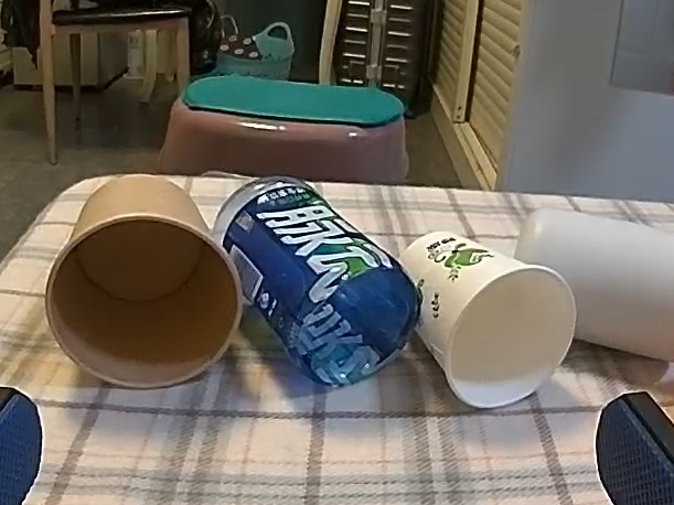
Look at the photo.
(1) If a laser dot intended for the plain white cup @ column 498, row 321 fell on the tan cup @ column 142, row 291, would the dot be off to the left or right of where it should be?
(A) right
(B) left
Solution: B
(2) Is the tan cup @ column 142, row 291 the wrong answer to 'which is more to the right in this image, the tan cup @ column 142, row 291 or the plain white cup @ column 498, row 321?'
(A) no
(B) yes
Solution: B
